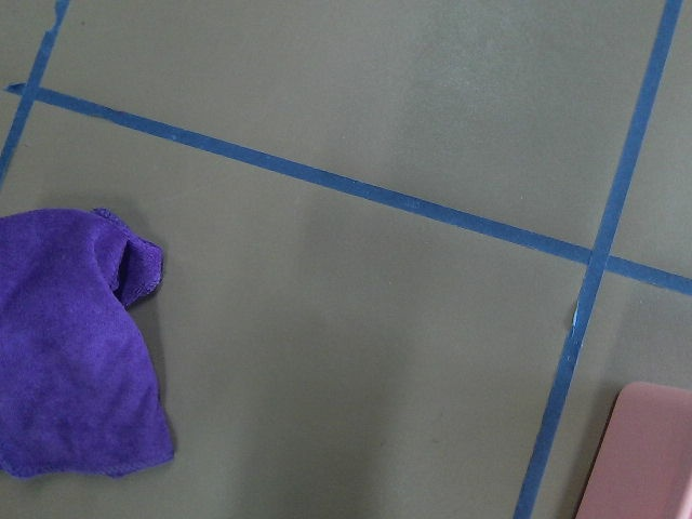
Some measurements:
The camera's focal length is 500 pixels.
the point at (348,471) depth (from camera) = 31 cm
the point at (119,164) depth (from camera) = 34 cm
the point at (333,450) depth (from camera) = 32 cm
